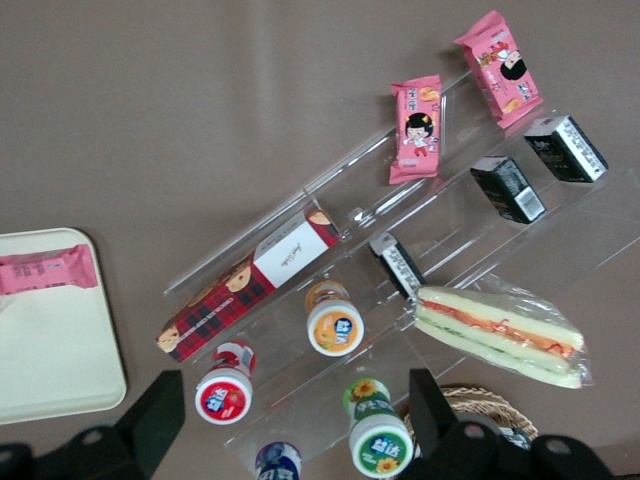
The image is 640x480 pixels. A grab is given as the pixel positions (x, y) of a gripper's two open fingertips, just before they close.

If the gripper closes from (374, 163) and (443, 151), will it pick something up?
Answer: Yes

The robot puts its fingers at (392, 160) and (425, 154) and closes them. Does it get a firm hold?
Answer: No

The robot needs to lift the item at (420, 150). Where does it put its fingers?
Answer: [[379, 135], [443, 129]]

